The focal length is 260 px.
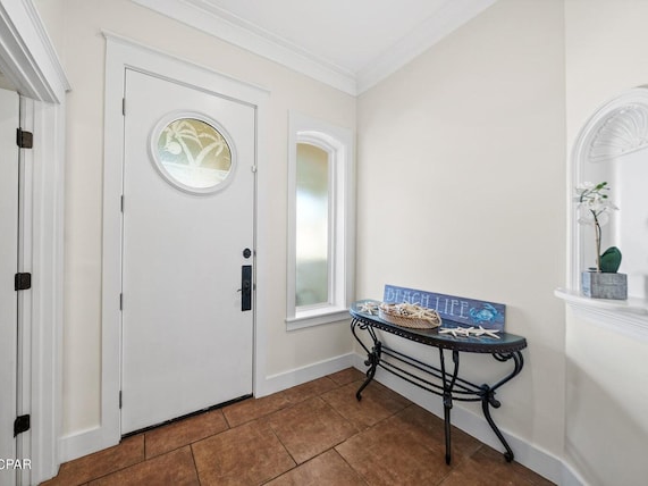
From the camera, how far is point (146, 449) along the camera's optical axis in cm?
158

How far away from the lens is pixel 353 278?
9.14 feet

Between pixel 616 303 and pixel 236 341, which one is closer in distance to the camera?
pixel 616 303

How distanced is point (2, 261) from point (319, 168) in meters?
2.33

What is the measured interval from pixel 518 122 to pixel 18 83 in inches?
107

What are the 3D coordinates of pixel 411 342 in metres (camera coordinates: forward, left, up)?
(2.24, -0.73, -0.84)

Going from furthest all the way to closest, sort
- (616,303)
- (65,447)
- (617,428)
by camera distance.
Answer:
(65,447)
(617,428)
(616,303)

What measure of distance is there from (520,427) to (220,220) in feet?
7.92

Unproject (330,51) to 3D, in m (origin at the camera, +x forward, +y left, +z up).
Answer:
(2.37, -0.05, 1.74)

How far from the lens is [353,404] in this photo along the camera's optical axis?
6.96 ft

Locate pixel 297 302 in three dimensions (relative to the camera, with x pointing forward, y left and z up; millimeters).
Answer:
(2593, 274, -598)

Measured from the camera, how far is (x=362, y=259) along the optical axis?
272 cm

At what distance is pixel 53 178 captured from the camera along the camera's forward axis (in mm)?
1382

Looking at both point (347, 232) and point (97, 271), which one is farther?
point (347, 232)

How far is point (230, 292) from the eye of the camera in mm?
2062

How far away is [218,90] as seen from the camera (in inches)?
77.9

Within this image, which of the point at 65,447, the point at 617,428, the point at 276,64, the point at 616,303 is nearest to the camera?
the point at 616,303

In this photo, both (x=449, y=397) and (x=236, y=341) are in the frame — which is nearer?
(x=449, y=397)

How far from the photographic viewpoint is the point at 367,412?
79.9 inches

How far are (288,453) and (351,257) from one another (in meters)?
1.71

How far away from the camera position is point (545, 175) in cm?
155

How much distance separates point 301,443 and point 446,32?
3109 millimetres

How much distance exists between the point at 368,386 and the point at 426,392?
0.53 m
